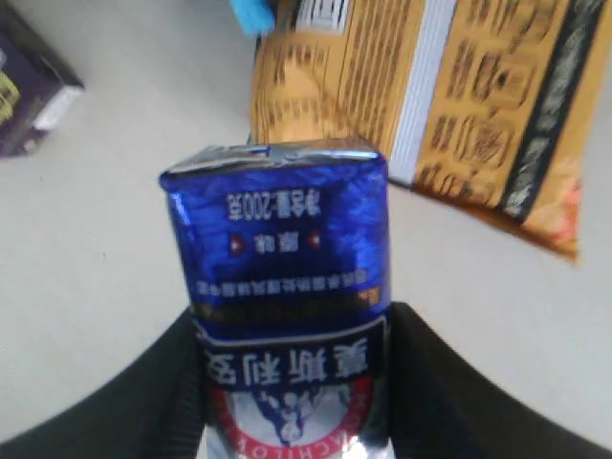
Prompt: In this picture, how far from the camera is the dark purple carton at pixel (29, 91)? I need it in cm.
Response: 21.4 cm.

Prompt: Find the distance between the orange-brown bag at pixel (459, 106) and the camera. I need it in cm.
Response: 17.4 cm.

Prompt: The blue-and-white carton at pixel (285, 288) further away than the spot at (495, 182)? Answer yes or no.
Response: No.

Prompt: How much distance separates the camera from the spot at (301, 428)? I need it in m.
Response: 0.084 m.

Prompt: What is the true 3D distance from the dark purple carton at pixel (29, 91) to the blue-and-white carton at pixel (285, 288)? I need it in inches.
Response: 7.5 in.

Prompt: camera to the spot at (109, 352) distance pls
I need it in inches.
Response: 10.4 in.

